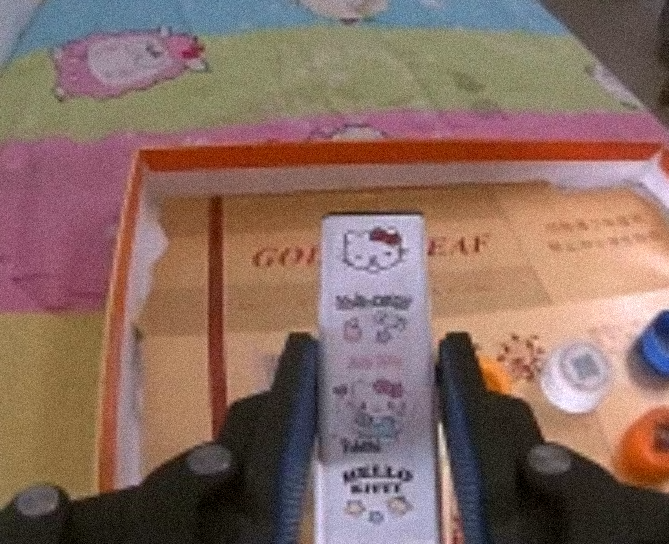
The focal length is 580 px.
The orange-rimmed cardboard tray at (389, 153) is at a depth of 0.278 m.
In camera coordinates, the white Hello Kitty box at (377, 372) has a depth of 0.118 m.
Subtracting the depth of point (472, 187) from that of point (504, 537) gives -0.229 m.
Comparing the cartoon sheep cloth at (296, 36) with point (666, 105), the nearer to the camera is the cartoon sheep cloth at (296, 36).
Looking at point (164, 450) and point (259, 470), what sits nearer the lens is point (259, 470).
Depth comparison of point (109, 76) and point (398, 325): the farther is point (109, 76).
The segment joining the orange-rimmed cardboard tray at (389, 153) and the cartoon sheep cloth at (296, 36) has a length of 0.184 m.
